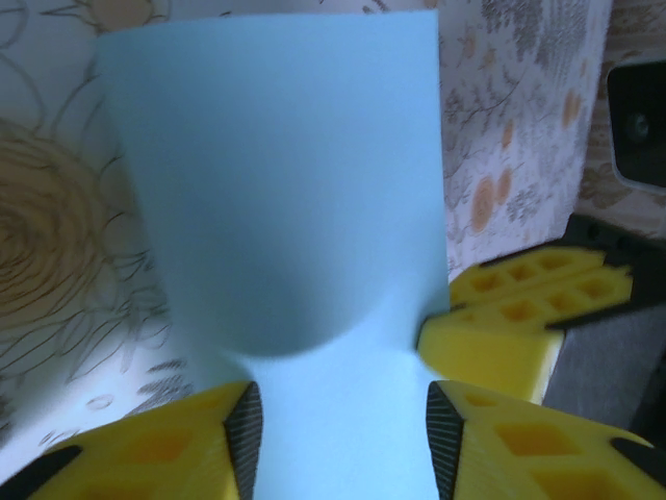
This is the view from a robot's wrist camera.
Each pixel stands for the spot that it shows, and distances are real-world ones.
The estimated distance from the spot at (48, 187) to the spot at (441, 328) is 10.6 centimetres.
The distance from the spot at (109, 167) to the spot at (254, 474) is 7.6 centimetres.
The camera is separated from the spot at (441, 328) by 12.2 centimetres.
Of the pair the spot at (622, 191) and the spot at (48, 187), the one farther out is the spot at (622, 191).
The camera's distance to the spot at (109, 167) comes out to 9.1 centimetres.
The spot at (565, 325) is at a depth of 10.7 centimetres.
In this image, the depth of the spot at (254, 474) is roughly 8.9 centimetres.
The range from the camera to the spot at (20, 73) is 7.5 centimetres.
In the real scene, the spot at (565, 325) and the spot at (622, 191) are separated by 58.5 centimetres, point to point.
